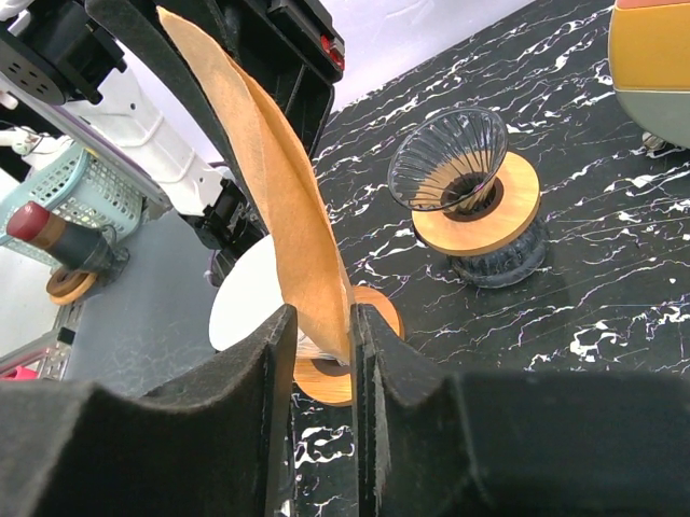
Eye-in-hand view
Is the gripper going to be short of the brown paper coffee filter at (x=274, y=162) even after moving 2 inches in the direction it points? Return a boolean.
False
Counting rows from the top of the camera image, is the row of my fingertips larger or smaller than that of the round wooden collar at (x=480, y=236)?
Larger
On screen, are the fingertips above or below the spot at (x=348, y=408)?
Above
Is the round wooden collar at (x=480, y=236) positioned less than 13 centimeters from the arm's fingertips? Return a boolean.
False
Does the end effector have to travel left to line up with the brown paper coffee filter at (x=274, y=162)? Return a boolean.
True
